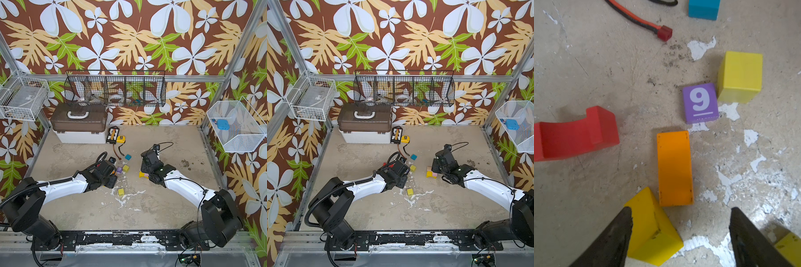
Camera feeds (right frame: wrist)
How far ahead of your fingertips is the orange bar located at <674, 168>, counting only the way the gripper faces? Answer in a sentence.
Projected onto the approach axis, the distance from the fingertips to the orange bar located at <674, 168> comes to 1.5 in.
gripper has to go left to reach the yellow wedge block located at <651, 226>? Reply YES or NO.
YES
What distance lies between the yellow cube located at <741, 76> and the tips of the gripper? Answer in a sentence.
Measured at the fingertips, my distance to the yellow cube located at <741, 76> is 4.2 in.
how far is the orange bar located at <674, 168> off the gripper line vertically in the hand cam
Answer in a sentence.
Relative to where the jaws point in the wrist view, the orange bar located at <674, 168> is 0.2 in up.
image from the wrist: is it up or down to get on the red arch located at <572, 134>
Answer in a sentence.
In the gripper's camera frame, the direction toward the red arch located at <572, 134> is up.
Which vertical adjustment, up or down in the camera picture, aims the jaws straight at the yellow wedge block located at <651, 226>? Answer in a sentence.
For pointing at the yellow wedge block located at <651, 226>, the required shift in the wrist image is down.
